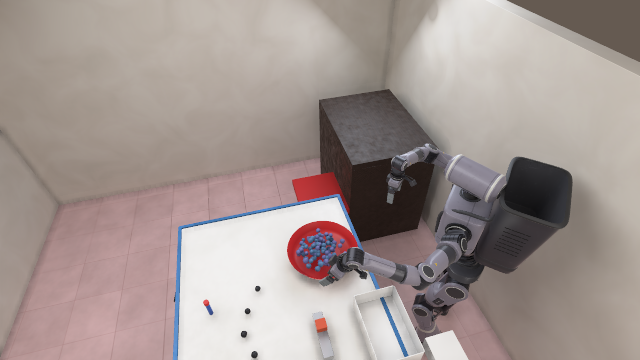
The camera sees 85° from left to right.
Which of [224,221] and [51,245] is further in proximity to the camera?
[51,245]

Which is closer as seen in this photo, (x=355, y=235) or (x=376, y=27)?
(x=355, y=235)

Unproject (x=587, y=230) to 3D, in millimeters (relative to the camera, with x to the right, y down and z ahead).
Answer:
(1204, 227, 1578)

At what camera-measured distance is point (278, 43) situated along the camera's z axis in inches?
114.63

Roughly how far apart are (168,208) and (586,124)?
10.557 feet

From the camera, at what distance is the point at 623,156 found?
1364 millimetres

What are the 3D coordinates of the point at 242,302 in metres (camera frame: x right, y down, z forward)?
(-0.407, 0.643, 1.839)

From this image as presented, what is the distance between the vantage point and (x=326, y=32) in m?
2.95

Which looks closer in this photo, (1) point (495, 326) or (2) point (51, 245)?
(1) point (495, 326)

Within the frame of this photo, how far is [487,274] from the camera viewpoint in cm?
238.4

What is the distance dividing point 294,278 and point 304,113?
1.91 meters

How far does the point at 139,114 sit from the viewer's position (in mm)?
3008

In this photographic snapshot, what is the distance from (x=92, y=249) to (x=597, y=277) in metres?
3.51

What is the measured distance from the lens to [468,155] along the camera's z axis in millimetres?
2339

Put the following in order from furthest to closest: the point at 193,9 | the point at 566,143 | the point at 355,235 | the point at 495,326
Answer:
the point at 193,9 > the point at 495,326 > the point at 355,235 > the point at 566,143

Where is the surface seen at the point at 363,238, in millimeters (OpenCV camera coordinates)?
(371, 499, 2991)

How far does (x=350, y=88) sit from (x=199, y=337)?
2.50 m

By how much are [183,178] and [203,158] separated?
0.32 metres

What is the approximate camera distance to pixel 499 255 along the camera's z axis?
157.9 cm

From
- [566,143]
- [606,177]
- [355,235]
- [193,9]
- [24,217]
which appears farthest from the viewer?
[24,217]

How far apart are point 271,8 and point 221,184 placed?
5.705ft

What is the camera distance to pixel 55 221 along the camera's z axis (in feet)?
10.67

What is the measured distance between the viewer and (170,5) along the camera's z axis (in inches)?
99.62
